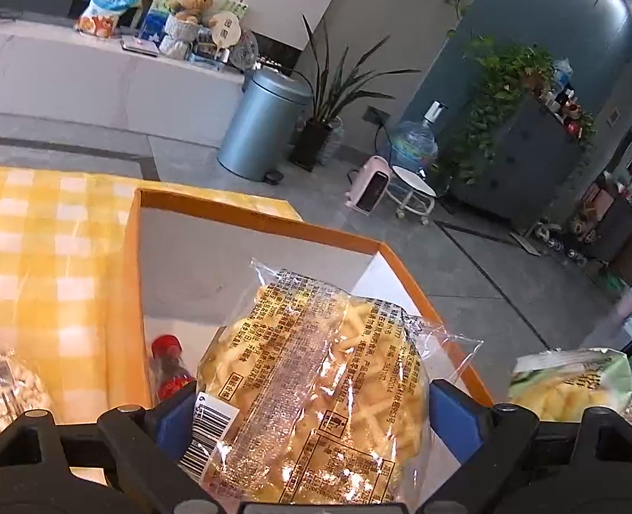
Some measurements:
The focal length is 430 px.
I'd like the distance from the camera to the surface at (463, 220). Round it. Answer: Roughly 2.6 metres from the viewpoint.
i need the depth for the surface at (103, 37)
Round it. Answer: The surface at (103, 37) sits about 1.3 metres away.
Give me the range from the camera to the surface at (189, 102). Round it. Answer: I'd estimate 1.5 metres.
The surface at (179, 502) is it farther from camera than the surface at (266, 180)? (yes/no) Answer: no
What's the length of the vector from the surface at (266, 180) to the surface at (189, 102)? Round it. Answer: I get 0.4 metres.
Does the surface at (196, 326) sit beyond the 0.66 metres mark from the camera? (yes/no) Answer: no
